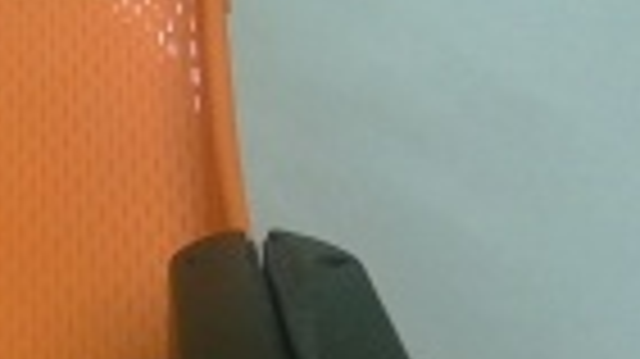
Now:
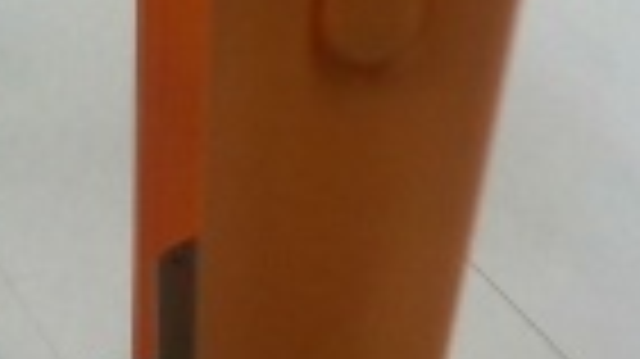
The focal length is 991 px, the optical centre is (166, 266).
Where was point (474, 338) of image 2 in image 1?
hidden
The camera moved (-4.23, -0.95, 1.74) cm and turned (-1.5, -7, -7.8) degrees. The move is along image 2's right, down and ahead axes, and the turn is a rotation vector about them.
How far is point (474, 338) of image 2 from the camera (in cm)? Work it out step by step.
Same point in image 1: hidden, so can't triangulate
Depth: about 22.1 cm
